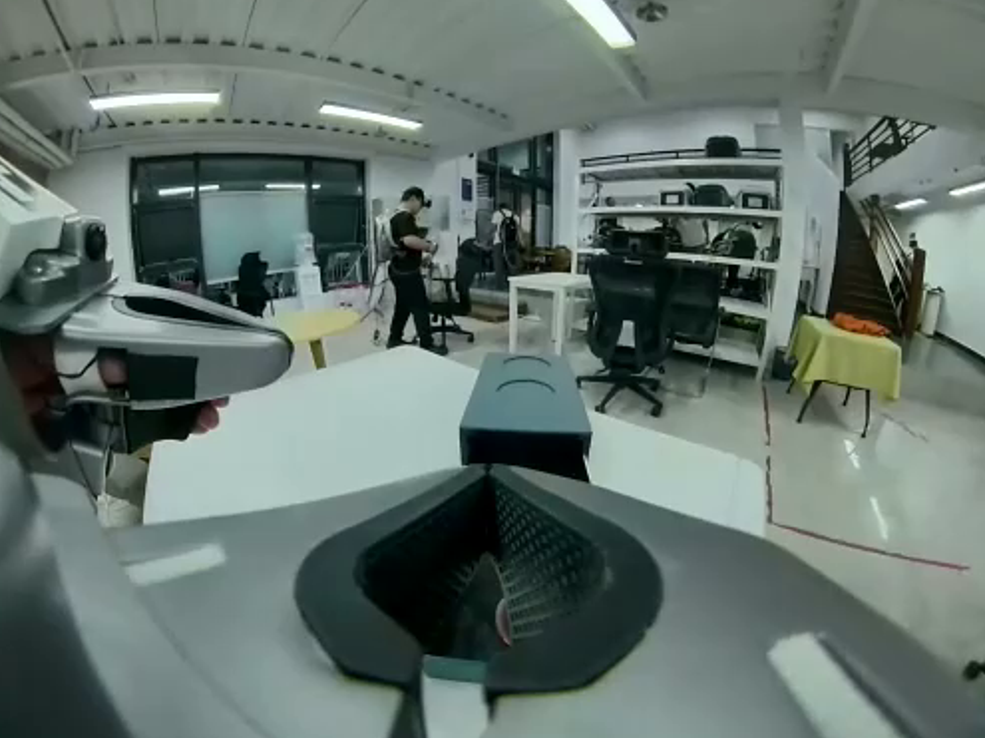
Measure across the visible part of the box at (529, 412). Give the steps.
Actual span: about 15.2 cm
Edges: (467, 404), (587, 420)
Span in the image = sqrt((587 - 467)^2 + (420 - 404)^2) = 121 px
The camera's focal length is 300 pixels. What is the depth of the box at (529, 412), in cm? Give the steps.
Depth = focal length * actual span / span in the image = 300 * 15.2 / 121 = 37.7 cm
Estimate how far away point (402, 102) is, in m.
3.294
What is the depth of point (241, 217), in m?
3.653
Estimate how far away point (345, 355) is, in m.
2.971
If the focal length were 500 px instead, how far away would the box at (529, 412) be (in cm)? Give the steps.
Depth = focal length * actual span / span in the image = 500 * 15.2 / 121 = 62.8 cm
